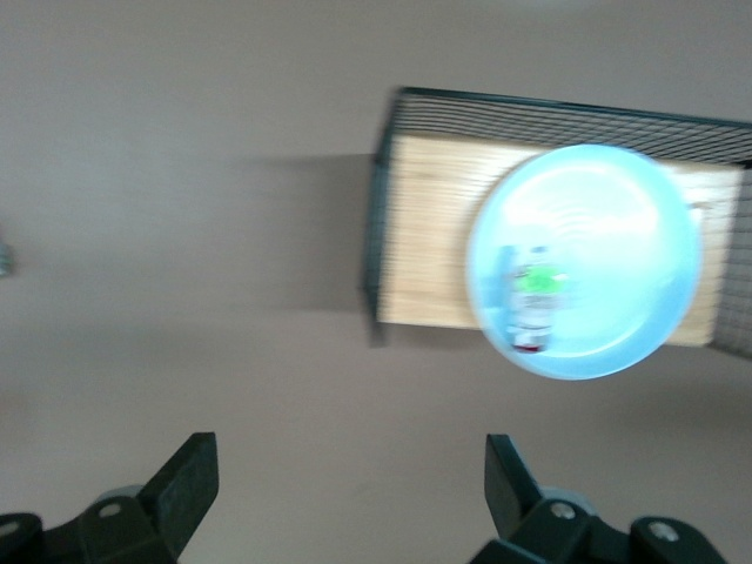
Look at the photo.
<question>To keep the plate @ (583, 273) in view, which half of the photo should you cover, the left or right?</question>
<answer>left</answer>
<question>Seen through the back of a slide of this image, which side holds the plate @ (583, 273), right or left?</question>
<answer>left</answer>
